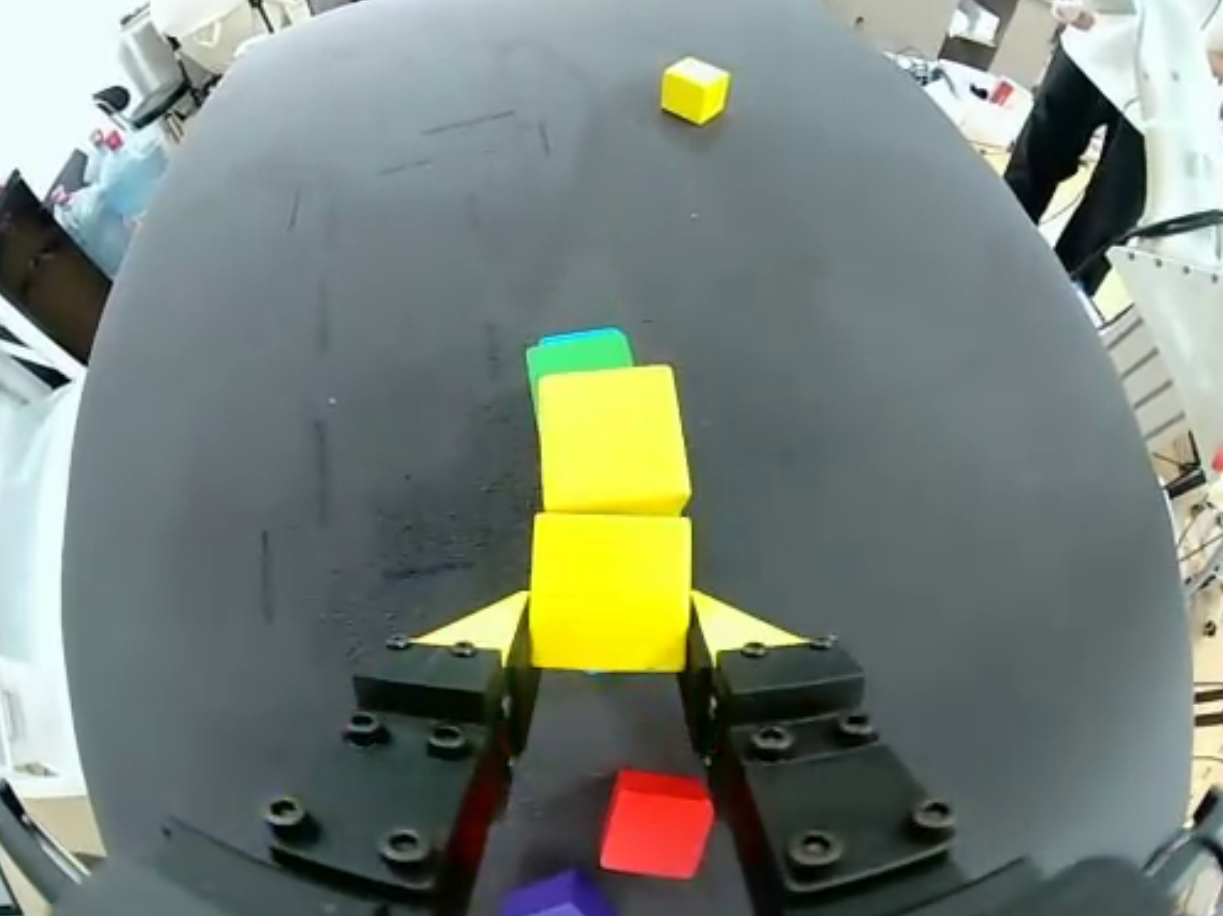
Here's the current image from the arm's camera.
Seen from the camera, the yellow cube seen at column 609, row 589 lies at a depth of 9.7 centimeters.
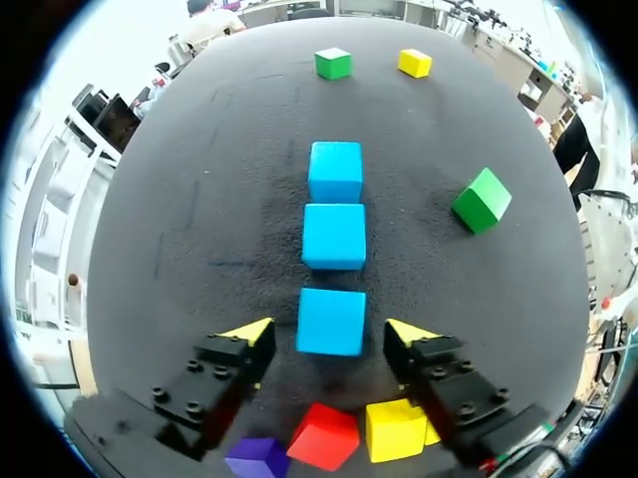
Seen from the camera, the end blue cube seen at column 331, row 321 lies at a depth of 9.0 centimeters.
